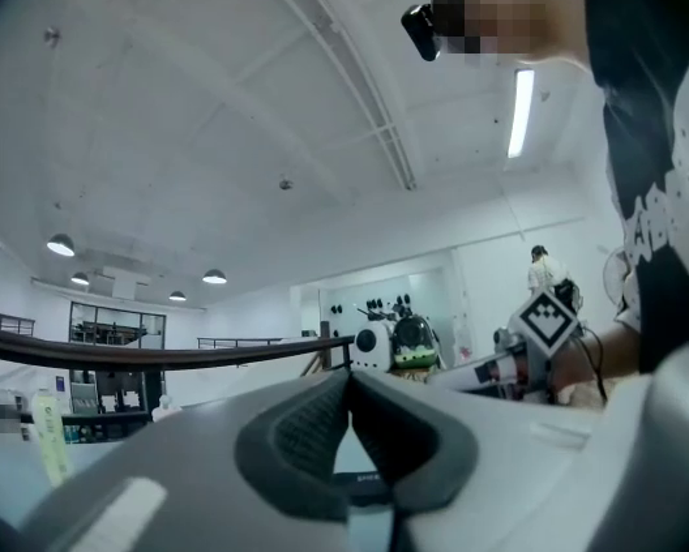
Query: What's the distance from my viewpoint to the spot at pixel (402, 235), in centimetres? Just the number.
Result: 333.9
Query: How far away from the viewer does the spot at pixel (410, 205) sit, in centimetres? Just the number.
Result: 333.5
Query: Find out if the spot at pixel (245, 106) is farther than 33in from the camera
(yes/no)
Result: yes
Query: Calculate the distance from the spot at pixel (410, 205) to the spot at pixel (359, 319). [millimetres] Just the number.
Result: 3458
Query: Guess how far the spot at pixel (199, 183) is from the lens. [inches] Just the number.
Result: 114.2
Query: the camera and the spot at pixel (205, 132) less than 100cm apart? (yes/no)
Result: no
